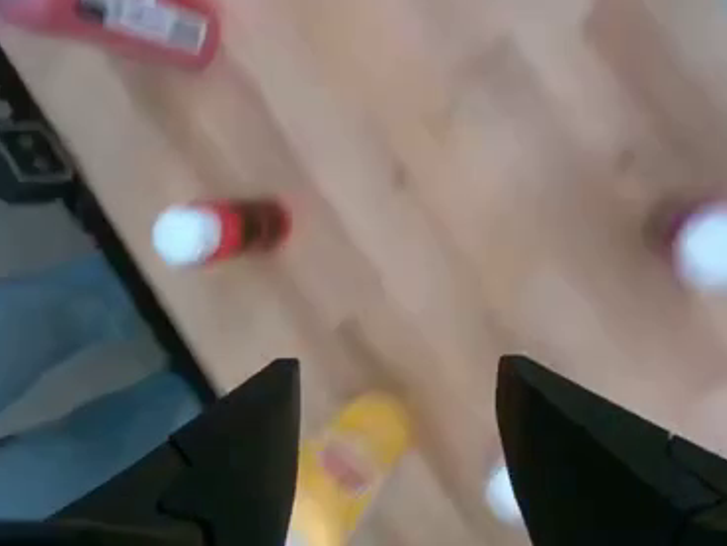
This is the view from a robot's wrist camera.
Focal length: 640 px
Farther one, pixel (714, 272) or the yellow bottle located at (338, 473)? the yellow bottle located at (338, 473)
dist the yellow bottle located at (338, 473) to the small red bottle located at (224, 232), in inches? Best guess: 5.2 in.
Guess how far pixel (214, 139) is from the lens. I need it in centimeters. Around 40.5 cm.
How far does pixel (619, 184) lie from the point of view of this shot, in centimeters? Roughly 33.6 cm from the viewpoint.
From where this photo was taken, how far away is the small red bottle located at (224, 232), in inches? The depth is 12.8 in.
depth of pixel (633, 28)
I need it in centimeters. 32.4 cm, roughly.
